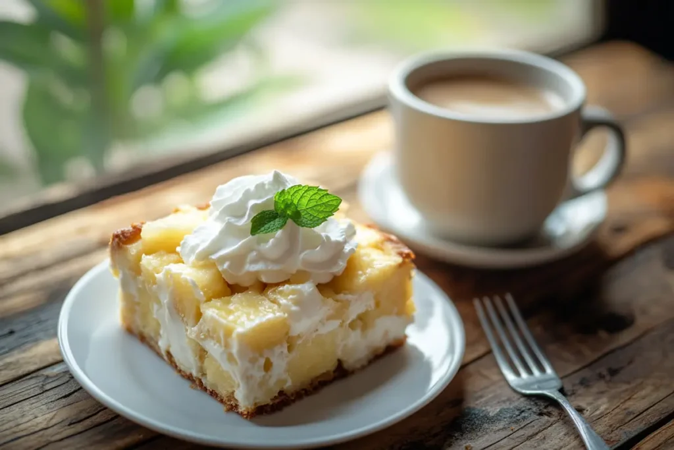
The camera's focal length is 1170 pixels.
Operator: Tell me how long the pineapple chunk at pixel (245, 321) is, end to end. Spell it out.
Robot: Three centimetres
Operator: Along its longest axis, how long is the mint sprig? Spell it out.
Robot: Four centimetres
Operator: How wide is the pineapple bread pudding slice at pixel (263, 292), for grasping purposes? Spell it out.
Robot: Ten centimetres
